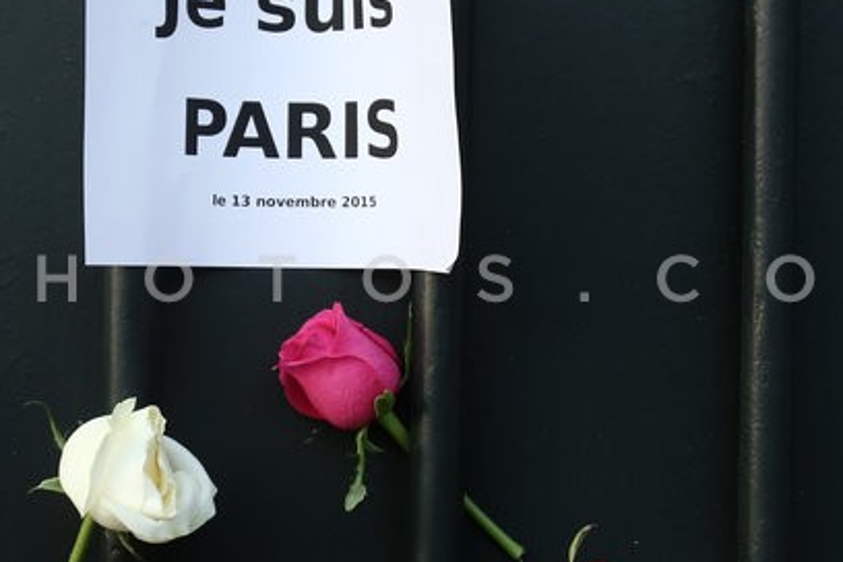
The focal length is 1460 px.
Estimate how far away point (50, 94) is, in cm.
83.3
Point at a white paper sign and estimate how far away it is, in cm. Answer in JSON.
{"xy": [269, 96], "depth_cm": 83.5}
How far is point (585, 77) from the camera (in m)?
0.848
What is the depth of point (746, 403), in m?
0.835
